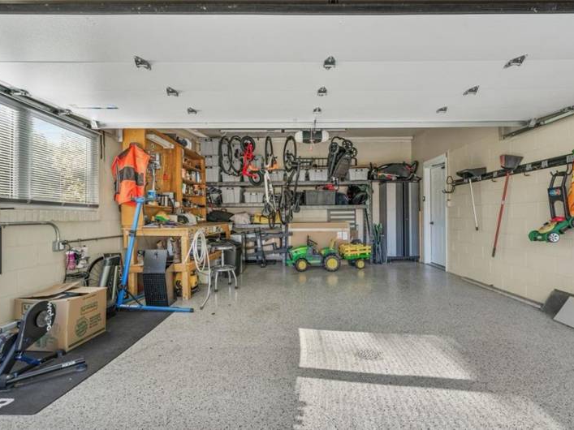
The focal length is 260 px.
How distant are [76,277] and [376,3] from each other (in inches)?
154

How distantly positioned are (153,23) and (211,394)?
7.48 feet

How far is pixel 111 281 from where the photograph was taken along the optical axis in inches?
129

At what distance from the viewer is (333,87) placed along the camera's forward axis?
2.34 meters

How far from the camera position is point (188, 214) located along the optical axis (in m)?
4.73

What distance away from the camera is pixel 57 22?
1.55 metres

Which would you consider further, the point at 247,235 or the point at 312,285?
the point at 247,235

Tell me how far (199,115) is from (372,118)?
2111 millimetres

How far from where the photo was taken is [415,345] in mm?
2239

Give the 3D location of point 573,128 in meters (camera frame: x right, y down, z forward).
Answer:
(3.11, -0.94, 2.69)

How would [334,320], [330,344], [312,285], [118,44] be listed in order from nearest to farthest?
[118,44] → [330,344] → [334,320] → [312,285]

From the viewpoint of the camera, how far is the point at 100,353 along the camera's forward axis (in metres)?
2.29

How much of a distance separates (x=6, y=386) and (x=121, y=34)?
7.86 ft

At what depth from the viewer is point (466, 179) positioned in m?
4.19

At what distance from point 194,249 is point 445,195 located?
474cm

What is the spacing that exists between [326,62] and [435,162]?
14.4ft

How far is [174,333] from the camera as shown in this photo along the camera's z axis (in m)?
2.62

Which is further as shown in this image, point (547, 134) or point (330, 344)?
point (547, 134)

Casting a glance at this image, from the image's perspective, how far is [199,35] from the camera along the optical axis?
1644 mm

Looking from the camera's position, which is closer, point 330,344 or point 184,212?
point 330,344

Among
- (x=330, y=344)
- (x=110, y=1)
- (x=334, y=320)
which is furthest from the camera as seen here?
(x=334, y=320)

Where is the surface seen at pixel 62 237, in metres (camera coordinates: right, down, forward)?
(-2.45, 0.25, 2.97)

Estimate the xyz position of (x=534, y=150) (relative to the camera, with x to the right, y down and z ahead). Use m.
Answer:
(3.10, -0.81, 3.12)
